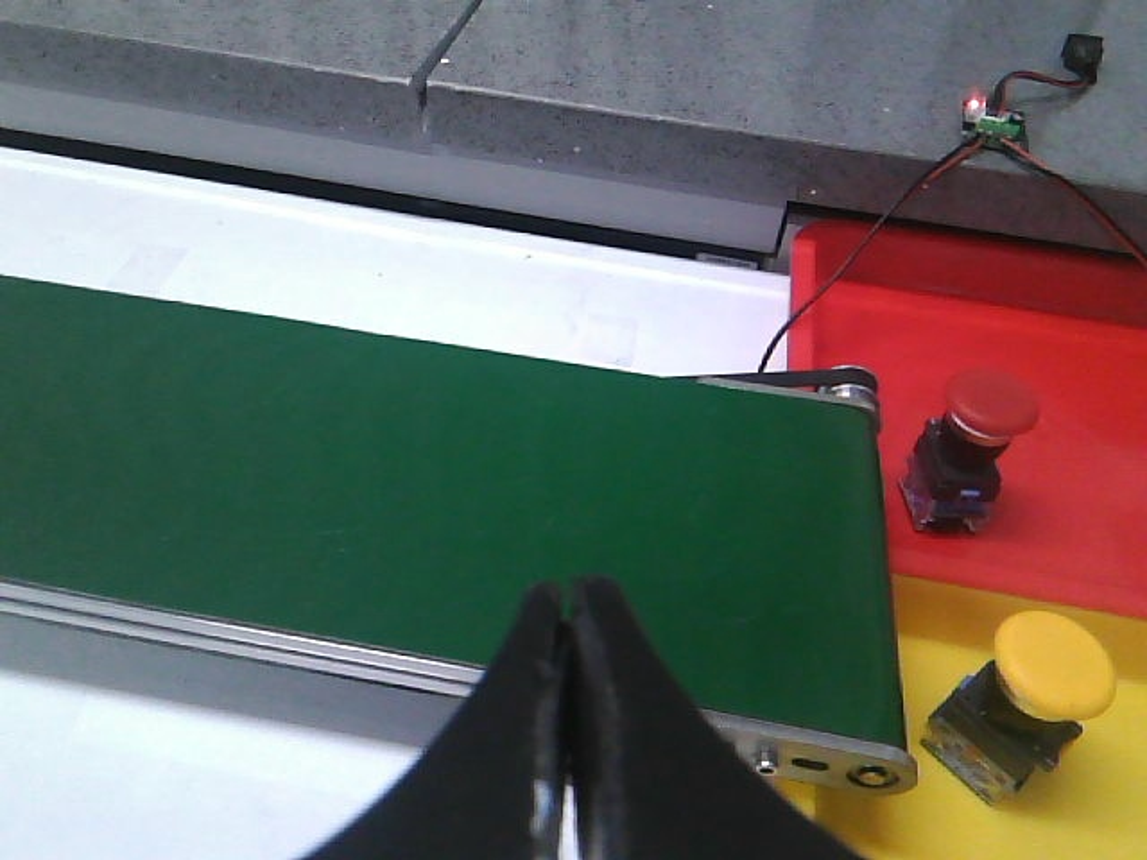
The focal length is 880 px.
Who is nearer to the camera, the red tray @ [929, 305] or the yellow tray @ [1081, 810]?
yellow tray
Estimate the yellow button @ [1058, 670]'s real width, not how big it looks in the image. I need it in centimetres.
3.7
How far from the camera would you say the yellow button @ [1058, 670] is (centimetres)?
29.1
Is the red button @ [993, 404]'s width bigger than 7 centimeters? (Y/N)
N
Guess how far the red button @ [993, 404] is from the lens. I need it in centimetres.
37.3
